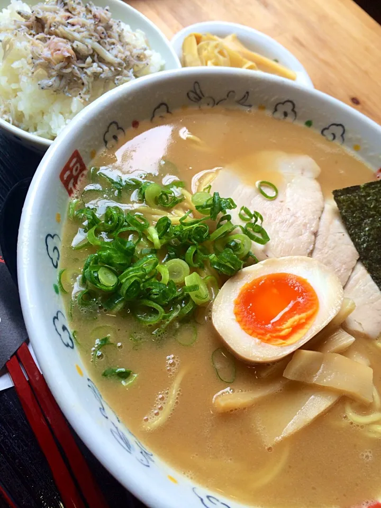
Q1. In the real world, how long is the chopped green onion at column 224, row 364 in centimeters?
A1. approximately 1.5 cm

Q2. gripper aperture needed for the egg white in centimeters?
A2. approximately 4.0 cm

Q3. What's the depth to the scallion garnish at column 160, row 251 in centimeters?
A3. approximately 27.0 cm

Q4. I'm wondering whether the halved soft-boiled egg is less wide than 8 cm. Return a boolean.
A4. true

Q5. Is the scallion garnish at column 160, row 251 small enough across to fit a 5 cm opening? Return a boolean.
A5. false

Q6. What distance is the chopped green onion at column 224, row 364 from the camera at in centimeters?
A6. approximately 25.6 cm

